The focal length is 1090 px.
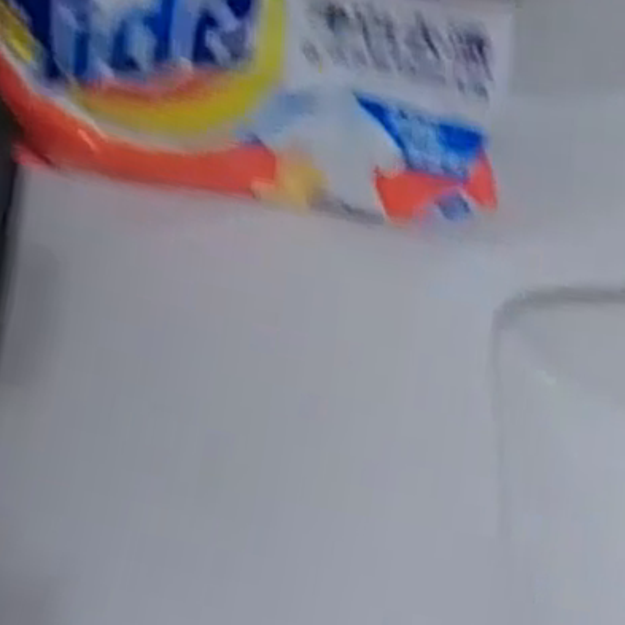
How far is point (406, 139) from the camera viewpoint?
0.38m

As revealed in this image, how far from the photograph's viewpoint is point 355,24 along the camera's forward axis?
35.5 cm

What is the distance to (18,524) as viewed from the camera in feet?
1.21

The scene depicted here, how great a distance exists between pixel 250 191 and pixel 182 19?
0.243 feet

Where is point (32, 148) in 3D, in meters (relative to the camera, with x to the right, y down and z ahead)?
(-0.106, -0.063, 0.436)

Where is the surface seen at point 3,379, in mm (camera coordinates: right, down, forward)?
(-108, 24, 402)

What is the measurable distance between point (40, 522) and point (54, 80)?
0.15 m

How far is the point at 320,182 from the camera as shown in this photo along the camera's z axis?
0.41m

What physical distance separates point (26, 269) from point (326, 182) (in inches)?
4.64

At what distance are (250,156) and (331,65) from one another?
0.171 ft

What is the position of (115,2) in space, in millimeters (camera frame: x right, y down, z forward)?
(-62, -99, 360)

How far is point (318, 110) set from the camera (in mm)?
385

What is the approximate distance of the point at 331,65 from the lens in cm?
37.1

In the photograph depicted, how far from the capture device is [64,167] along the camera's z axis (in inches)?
17.26

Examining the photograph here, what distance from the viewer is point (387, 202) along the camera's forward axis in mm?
393

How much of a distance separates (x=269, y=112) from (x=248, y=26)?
3.5 cm

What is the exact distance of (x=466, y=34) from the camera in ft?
1.10
